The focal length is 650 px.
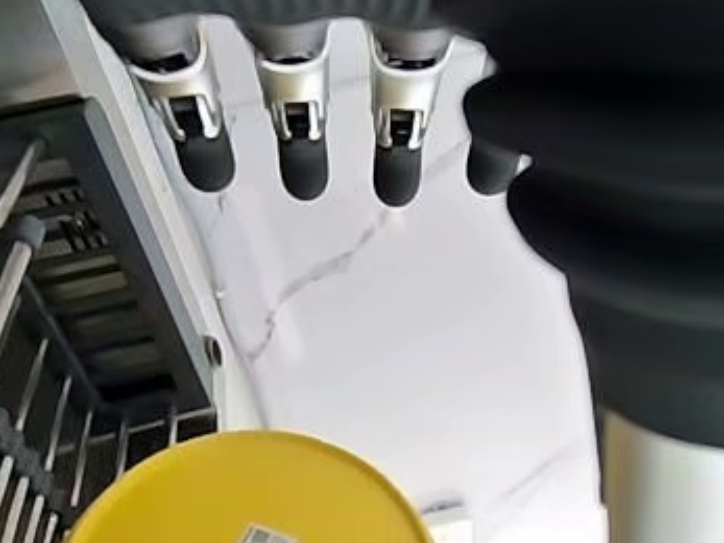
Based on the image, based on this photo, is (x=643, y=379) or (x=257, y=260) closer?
(x=643, y=379)

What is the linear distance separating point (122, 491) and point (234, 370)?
32.2cm

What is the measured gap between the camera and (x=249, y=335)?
2.129 feet

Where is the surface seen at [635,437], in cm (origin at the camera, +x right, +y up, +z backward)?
(2.9, -1.7, -6.6)

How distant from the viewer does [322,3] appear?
7.6 centimetres

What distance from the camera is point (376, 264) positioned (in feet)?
2.048

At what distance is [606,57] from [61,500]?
38.0 cm

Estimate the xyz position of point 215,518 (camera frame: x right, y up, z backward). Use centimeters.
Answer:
(-7.3, -12.4, -32.6)

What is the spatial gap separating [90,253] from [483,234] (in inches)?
14.03

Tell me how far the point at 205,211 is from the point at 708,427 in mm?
540

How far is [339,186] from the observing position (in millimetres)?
576

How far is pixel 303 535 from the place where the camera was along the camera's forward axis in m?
0.323

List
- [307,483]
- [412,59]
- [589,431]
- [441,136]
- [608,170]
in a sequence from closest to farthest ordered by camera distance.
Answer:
[608,170] < [412,59] < [307,483] < [441,136] < [589,431]

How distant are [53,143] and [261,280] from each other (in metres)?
0.285

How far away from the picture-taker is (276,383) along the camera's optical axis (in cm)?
69.0

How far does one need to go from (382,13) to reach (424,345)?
24.62 inches

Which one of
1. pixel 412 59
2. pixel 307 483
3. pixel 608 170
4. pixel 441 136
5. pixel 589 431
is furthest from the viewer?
pixel 589 431

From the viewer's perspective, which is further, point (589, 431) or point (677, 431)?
point (589, 431)

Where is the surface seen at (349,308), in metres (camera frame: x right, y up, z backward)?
(-0.012, -0.037, -0.648)

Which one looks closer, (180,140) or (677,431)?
(677,431)

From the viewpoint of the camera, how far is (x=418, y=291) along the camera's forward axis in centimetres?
64.8

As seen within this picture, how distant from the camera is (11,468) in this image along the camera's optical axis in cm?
32.3

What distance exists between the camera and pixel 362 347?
0.678 meters
